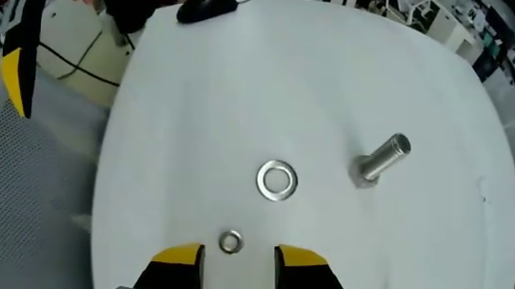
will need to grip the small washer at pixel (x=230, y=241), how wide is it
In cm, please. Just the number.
1.9
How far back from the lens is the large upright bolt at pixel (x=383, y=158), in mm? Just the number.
123
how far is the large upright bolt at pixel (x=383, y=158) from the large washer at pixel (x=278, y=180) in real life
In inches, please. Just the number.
3.6
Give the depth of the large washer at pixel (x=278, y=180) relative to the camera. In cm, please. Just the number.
16.9
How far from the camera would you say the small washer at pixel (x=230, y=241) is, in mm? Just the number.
151
